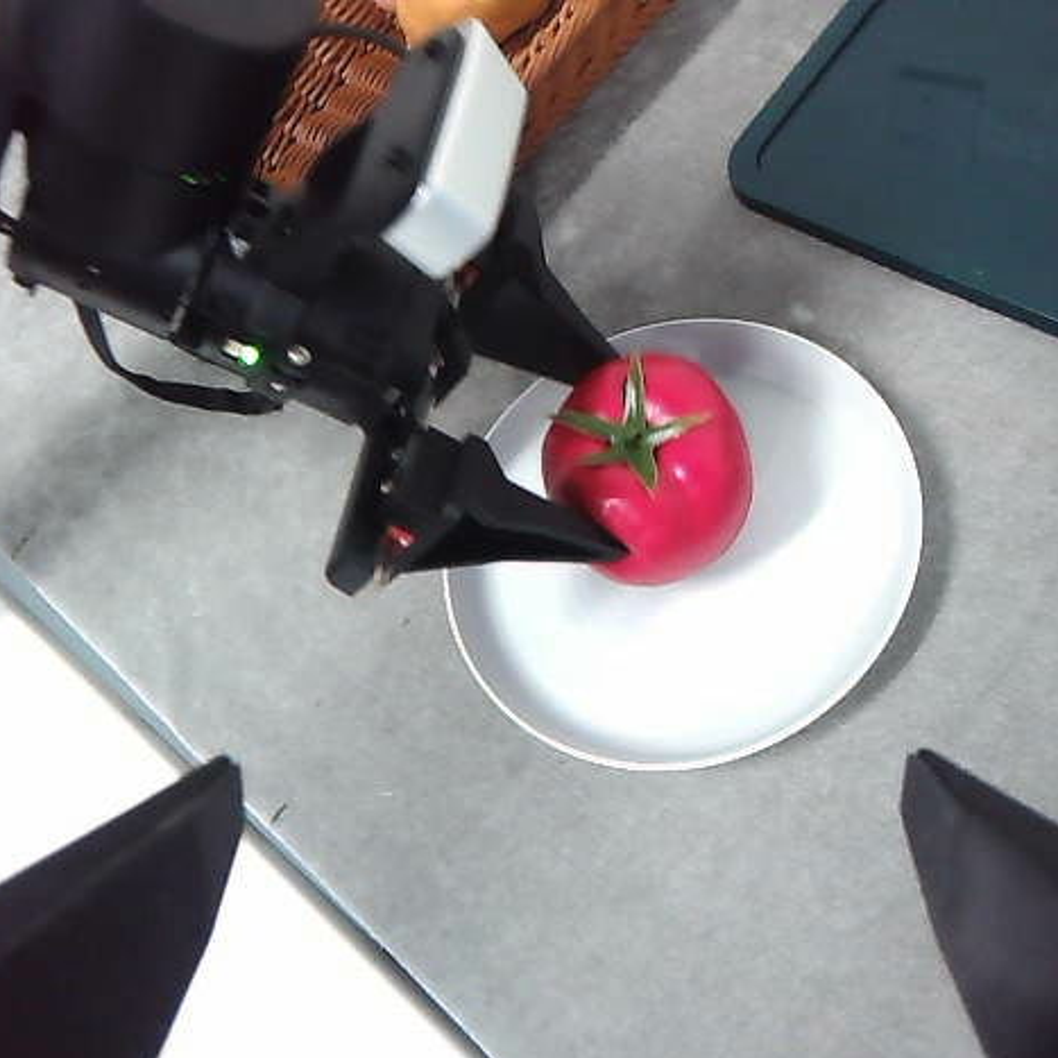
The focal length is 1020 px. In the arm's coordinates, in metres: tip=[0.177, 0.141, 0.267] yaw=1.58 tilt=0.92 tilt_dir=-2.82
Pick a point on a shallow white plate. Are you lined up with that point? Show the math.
Shallow white plate: at (782, 635)
Going straight down, the gripper lands at: (846, 974)
Gap right in the image ≈ -0.008 m
Gap up in the image ≈ 0.112 m
Image right, in the arm's axes = (cos(yaw), sin(yaw)) = (cos(1.58), sin(1.58)) = (-0.009, 1.000)
Image up, in the arm's axes = (-sin(yaw), cos(yaw)) = (-1.000, -0.009)
Move = gap right × image right + gap up × image up = -0.008 × (-0.009, 1.000) + 0.112 × (-1.000, -0.009) = (-0.112, -0.009) m
New position = tip + move = (0.177, 0.141) + (-0.112, -0.009) = (0.065, 0.132) m
Distance to move = √((-0.112)² + (-0.009)²) = 0.112 m
Lined up (within 0.02 m)? 0.112 ≥ 0.02, so no
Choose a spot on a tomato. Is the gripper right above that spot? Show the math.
Tomato: at (658, 476)
Going straight down, the gripper lands at: (846, 974)
Gap right in the image ≈ -0.034 m
Gap up in the image ≈ 0.143 m
Image right, in the arm's axes = (cos(yaw), sin(yaw)) = (cos(1.58), sin(1.58)) = (-0.009, 1.000)
Image up, in the arm's axes = (-sin(yaw), cos(yaw)) = (-1.000, -0.009)
Move = gap right × image right + gap up × image up = -0.034 × (-0.009, 1.000) + 0.143 × (-1.000, -0.009) = (-0.143, -0.035) m
New position = tip + move = (0.177, 0.141) + (-0.143, -0.035) = (0.034, 0.106) m
Distance to move = √((-0.143)² + (-0.035)²) = 0.147 m
Lined up (within 0.02 m)? 0.147 ≥ 0.02, so no
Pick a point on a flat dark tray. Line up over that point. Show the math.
Flat dark tray: at (1054, 159)
Going straight down, the gripper lands at: (846, 974)
Gap right in the image ≈ 0.116 m
Gap up in the image ≈ 0.294 m
Image right, in the arm's axes = (cos(yaw), sin(yaw)) = (cos(1.58), sin(1.58)) = (-0.009, 1.000)
Image up, in the arm's axes = (-sin(yaw), cos(yaw)) = (-1.000, -0.009)
Move = gap right × image right + gap up × image up = 0.116 × (-0.009, 1.000) + 0.294 × (-1.000, -0.009) = (-0.295, 0.113) m
New position = tip + move = (0.177, 0.141) + (-0.295, 0.113) = (-0.118, 0.254) m
Distance to move = √((-0.295)² + 0.113²) = 0.316 m
Lined up to begin with (within 0.02 m)? 0.316 ≥ 0.02, so no
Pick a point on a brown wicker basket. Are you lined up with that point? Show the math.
Brown wicker basket: at (556, 46)
Going straight down, the gripper lands at: (846, 974)
Gap right in the image ≈ -0.071 m
Gap up in the image ≈ 0.361 m
Image right, in the arm's axes = (cos(yaw), sin(yaw)) = (cos(1.58), sin(1.58)) = (-0.009, 1.000)
Image up, in the arm's axes = (-sin(yaw), cos(yaw)) = (-1.000, -0.009)
Move = gap right × image right + gap up × image up = -0.071 × (-0.009, 1.000) + 0.361 × (-1.000, -0.009) = (-0.360, -0.074) m
New position = tip + move = (0.177, 0.141) + (-0.360, -0.074) = (-0.183, 0.067) m
Distance to move = √((-0.360)² + (-0.074)²) = 0.368 m
Lined up (within 0.02 m)? 0.368 ≥ 0.02, so no
